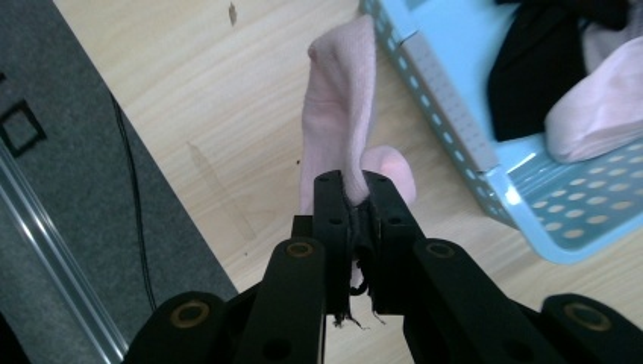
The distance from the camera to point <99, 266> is 91.6 cm.
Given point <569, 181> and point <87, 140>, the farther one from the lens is point <87, 140>.
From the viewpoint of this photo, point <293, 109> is 25.1 cm away.
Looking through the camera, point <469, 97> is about 24.6 cm away.
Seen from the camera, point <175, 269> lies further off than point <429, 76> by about 75.3 cm.
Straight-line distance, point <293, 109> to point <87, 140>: 88.6 cm.
